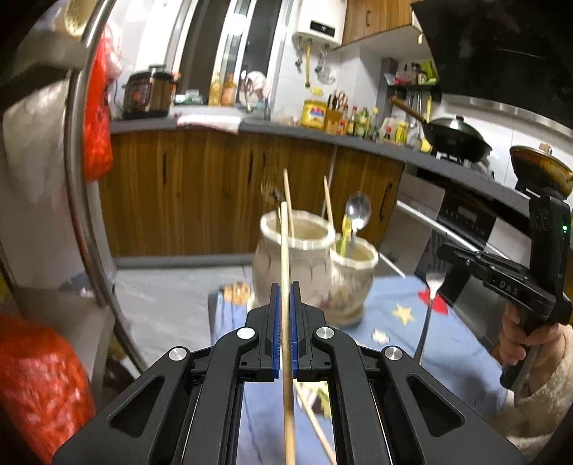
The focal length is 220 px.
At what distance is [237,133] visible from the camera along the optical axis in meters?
0.87

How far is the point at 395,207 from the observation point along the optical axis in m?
0.73

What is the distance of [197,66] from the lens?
1147mm

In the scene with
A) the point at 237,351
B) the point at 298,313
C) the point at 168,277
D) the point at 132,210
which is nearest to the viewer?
the point at 237,351

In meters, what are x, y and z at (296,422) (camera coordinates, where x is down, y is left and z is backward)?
(0.196, -0.010, -0.171)

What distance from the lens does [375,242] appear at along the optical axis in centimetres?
85.3

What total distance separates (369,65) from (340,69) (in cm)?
24.3

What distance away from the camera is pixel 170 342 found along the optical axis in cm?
71.3

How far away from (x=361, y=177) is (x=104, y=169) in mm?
1057

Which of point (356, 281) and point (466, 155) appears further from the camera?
point (466, 155)

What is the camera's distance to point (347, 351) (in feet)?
0.21

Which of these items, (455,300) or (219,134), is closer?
(455,300)

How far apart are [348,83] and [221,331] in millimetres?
1667

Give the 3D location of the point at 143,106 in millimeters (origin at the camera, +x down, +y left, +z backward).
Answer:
(-606, 669, -732)

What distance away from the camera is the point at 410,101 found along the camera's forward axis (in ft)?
3.50

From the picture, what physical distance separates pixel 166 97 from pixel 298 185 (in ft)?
2.82

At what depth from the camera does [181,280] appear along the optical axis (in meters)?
1.05
